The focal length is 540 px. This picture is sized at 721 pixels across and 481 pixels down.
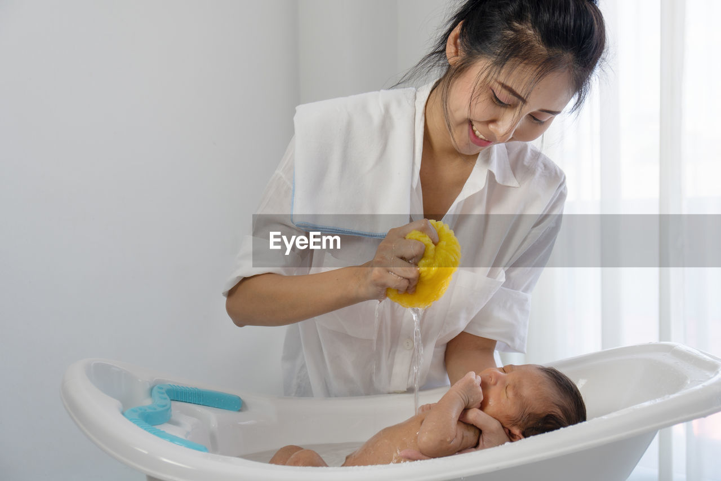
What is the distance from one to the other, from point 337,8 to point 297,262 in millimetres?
1302

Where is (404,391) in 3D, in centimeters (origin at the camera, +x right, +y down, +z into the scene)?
(10, 33, 119)

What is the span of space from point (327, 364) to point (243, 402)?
0.64 ft

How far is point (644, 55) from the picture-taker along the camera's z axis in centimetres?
169

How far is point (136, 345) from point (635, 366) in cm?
130

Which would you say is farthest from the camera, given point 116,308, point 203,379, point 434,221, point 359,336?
point 203,379

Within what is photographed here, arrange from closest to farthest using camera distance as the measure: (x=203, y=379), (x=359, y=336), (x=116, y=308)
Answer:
(x=359, y=336) → (x=116, y=308) → (x=203, y=379)

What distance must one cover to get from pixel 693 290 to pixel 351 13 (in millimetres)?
1483

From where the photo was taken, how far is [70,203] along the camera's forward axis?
139 cm

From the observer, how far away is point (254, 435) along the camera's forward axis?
3.50ft

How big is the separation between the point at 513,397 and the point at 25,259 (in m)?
1.15

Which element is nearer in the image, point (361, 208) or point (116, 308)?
point (361, 208)

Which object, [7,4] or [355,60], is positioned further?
[355,60]

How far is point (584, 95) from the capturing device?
1033 mm

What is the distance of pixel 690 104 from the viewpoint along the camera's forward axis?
1.59 metres

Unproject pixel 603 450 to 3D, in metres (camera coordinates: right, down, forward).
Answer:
(0.32, 0.28, 0.72)

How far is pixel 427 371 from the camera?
1.18 metres

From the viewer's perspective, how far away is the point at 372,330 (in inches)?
44.6

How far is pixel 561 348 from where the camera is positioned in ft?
6.35

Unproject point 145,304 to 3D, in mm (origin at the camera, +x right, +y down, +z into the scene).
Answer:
(-632, 189, 1592)

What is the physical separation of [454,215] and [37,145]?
3.30ft

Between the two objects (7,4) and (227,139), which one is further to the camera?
(227,139)

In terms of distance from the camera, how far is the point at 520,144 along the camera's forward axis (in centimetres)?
118
